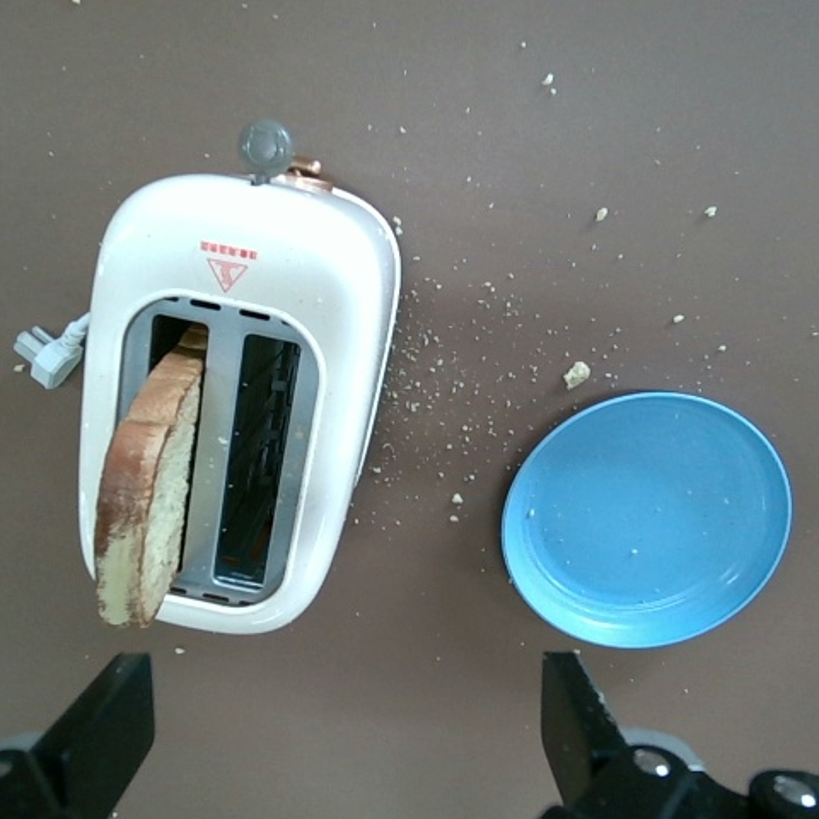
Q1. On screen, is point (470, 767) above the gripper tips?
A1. no

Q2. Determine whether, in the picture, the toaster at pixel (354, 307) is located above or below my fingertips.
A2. above

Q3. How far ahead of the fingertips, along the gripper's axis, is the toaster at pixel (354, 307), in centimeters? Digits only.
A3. 12.6

